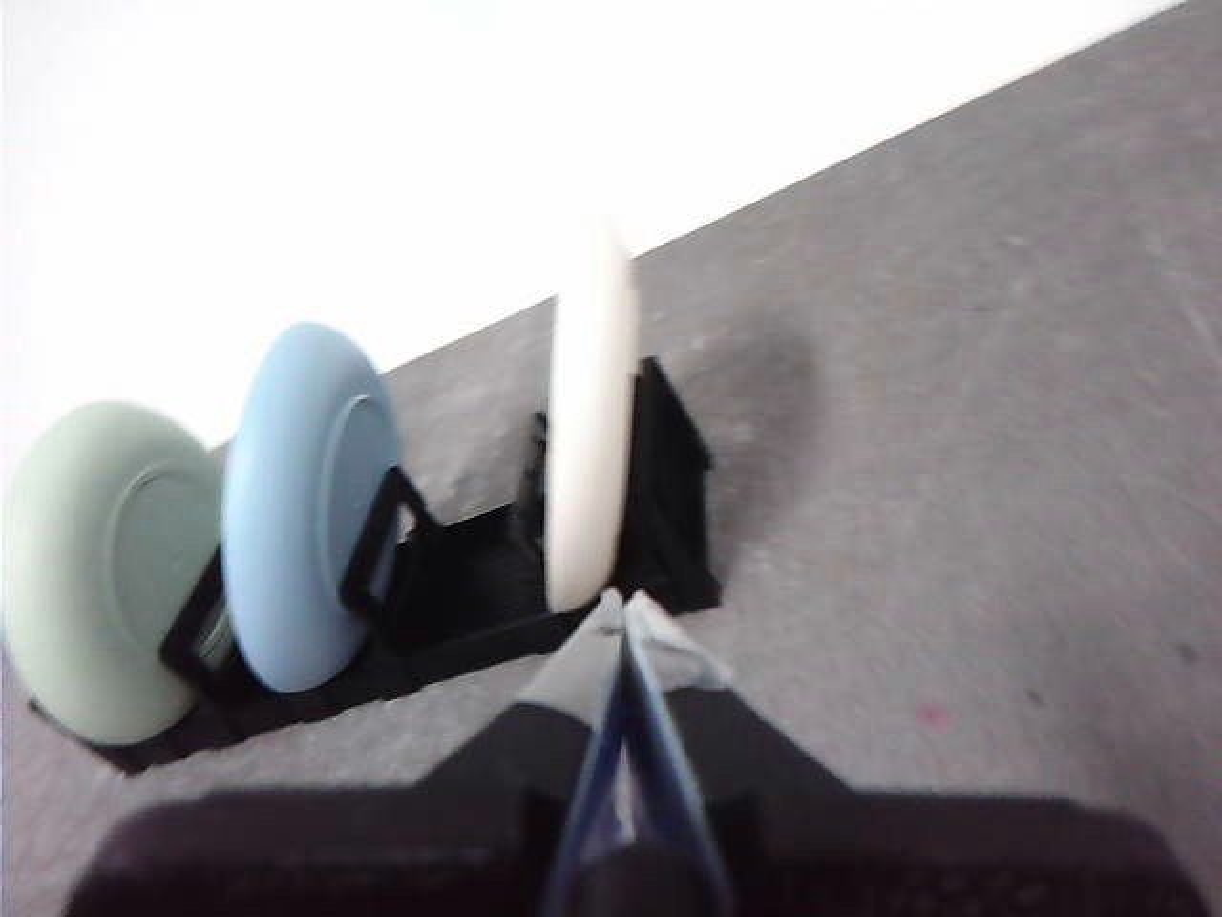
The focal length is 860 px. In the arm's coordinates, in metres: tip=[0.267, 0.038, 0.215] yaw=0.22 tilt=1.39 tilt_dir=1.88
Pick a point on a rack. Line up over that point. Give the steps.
Rack: at (459, 572)
Where the gripper would land: below the picture
Gap right in the picture ≈ -0.196 m
Gap up in the picture ≈ 0.309 m
Picture right, in the arm's axes = (cos(yaw), sin(yaw)) = (cos(0.22), sin(0.22)) = (0.976, 0.218)
Picture up, in the arm's axes = (-sin(yaw), cos(yaw)) = (-0.218, 0.976)
Move = gap right × picture right + gap up × picture up = -0.196 × (0.976, 0.218) + 0.309 × (-0.218, 0.976) = (-0.259, 0.259) m
New position = tip + move = (0.267, 0.038) + (-0.259, 0.259) = (0.008, 0.297) m
Distance to move = √((-0.259)² + 0.259²) = 0.366 m
Lined up before the move (within 0.02 m)? 0.366 ≥ 0.02, so no
